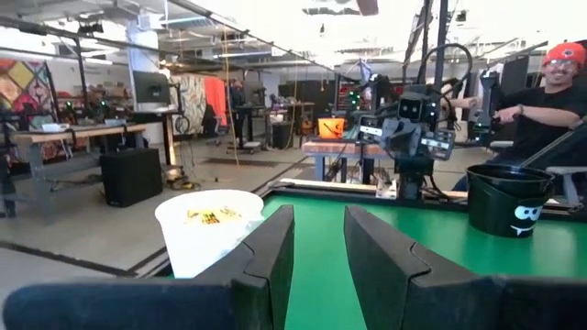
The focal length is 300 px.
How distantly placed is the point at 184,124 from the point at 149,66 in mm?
1206

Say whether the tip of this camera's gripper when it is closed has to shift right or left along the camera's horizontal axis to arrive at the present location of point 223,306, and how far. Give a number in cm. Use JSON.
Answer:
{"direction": "left", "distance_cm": 1.9}

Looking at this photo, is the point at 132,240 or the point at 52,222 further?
the point at 52,222

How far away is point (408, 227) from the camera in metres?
0.611

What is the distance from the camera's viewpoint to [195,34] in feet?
17.939

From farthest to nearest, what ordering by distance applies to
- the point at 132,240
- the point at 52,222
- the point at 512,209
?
the point at 52,222
the point at 132,240
the point at 512,209

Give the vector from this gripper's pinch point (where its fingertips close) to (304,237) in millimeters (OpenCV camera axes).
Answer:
(8, 116, 467)

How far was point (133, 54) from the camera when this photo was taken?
494.7 cm

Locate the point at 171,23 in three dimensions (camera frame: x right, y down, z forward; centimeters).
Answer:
(-208.9, -244.6, 498.0)

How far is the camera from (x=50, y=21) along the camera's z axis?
174.81 inches

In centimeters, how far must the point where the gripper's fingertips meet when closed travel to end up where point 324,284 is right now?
35.4

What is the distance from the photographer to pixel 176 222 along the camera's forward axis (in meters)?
0.373

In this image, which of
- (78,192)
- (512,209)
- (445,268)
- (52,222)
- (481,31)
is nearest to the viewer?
(445,268)

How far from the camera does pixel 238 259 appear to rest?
0.212 feet

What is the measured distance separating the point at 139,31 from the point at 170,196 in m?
3.100

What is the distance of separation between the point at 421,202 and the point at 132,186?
3.451m

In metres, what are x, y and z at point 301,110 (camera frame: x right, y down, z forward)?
(0.106, -1.078, 5.571)

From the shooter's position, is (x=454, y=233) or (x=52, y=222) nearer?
(x=454, y=233)

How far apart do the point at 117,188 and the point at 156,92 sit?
1.763m

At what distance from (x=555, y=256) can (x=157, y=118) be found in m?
4.847

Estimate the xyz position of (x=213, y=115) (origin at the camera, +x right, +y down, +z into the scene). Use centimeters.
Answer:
(-148.5, -95.6, 535.2)

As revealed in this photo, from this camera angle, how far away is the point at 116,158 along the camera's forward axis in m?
3.234

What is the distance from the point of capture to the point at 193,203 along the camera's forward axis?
43.8 cm

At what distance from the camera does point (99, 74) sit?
4.807 meters

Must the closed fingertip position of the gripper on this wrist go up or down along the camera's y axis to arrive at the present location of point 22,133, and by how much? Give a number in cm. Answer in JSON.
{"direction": "up", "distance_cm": 36.4}

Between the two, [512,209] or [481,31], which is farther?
[481,31]

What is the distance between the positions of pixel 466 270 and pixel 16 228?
381.2 centimetres
